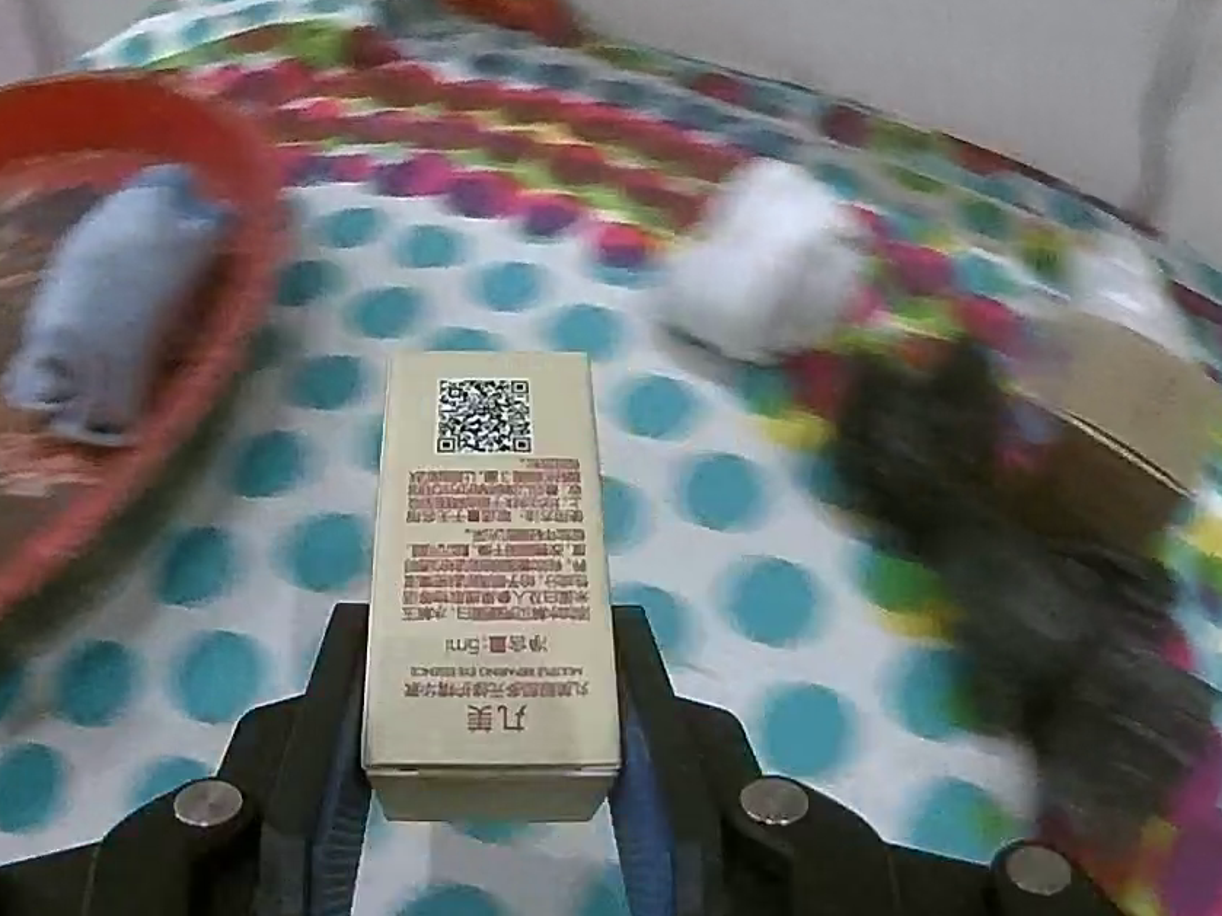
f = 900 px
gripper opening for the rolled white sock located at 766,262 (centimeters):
5
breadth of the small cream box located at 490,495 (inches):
1
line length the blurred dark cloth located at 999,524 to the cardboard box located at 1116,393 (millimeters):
49
